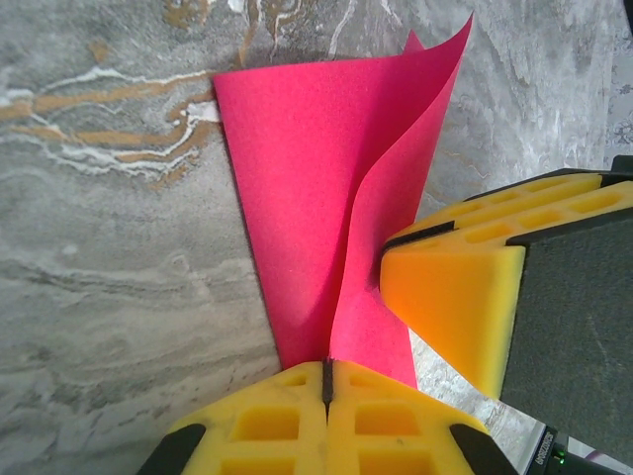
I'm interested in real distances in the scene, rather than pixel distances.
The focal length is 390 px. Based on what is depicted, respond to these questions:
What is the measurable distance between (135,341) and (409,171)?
84 mm

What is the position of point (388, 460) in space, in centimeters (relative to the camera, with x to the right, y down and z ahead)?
(1.0, 3.3, 5.7)

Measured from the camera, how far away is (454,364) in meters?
0.09

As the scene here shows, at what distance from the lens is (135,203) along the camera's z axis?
0.200ft

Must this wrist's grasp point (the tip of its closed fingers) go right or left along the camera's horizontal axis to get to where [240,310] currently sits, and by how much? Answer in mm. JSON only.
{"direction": "left", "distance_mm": 18}

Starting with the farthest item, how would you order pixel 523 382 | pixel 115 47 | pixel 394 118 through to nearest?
1. pixel 394 118
2. pixel 523 382
3. pixel 115 47

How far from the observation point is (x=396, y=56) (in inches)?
4.04

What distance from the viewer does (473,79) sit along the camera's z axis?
0.15 metres

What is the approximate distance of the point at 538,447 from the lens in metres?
0.35

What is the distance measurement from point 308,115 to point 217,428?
0.06m

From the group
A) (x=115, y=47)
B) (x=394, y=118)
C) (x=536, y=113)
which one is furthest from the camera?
(x=536, y=113)

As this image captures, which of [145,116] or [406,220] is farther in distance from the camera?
[406,220]

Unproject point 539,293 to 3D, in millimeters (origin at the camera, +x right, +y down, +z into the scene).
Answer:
(44, 11, 77)

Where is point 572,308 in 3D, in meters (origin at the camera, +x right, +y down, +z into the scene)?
(0.050, 0.014, 0.076)

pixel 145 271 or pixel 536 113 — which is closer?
pixel 145 271

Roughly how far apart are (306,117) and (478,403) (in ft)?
0.61

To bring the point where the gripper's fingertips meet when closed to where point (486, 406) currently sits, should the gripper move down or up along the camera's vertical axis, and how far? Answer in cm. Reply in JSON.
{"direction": "down", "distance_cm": 5.9}

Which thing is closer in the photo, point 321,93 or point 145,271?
point 145,271

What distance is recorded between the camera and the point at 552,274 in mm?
75

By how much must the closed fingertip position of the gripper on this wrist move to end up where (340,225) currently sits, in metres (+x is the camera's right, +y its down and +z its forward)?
(0.003, -0.038, 0.001)

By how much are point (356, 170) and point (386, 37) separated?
0.04 m

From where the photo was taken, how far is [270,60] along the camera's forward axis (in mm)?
78

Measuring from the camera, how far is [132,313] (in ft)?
0.20

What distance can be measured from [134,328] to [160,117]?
3.5 centimetres

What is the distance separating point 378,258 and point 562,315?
0.05 meters

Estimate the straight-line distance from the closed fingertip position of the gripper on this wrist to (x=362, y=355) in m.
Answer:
0.02

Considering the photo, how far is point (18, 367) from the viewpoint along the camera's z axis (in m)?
0.05
